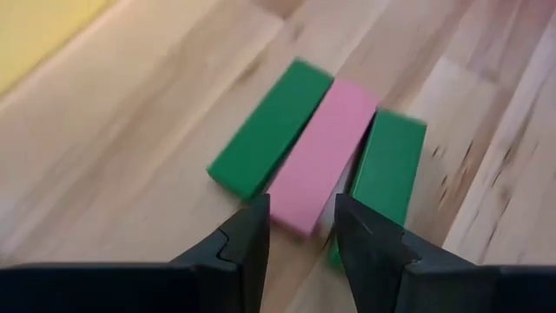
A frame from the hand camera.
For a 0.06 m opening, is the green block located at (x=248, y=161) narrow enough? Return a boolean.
true

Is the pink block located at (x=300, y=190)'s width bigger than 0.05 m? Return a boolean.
false

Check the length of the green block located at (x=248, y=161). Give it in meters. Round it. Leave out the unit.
0.08

